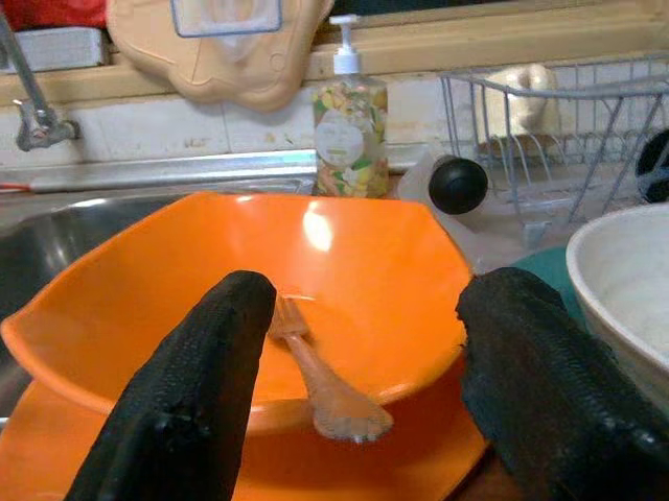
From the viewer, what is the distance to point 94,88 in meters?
0.605

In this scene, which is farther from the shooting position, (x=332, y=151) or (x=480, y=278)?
(x=332, y=151)

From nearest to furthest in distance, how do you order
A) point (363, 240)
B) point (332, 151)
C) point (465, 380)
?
point (465, 380), point (363, 240), point (332, 151)

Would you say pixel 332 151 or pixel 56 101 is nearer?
pixel 332 151

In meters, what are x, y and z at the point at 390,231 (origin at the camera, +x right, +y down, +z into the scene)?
(0.034, -0.009, 0.253)

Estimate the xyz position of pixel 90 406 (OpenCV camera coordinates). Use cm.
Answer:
(-7.3, 4.9, 12.6)

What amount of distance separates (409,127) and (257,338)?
0.509 m

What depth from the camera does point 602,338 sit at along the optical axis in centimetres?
14.4

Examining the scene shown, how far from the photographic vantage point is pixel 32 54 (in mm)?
610

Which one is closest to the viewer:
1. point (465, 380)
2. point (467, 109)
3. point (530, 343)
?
point (530, 343)

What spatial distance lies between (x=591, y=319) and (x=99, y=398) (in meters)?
0.165

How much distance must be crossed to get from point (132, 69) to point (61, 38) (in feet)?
0.384

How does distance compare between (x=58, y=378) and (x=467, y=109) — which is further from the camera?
(x=467, y=109)

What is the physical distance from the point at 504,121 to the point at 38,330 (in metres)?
0.412

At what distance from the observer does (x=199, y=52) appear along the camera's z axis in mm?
541

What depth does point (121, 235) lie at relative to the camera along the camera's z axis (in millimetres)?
240

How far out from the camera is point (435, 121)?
21.57 inches

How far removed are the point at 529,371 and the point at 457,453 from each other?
0.108 meters

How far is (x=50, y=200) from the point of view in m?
0.572

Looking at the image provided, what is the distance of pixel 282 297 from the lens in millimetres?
261

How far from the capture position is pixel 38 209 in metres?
0.547

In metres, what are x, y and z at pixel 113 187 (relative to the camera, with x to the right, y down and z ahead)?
(-0.317, -0.084, 0.603)

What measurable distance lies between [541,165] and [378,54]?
0.817 ft
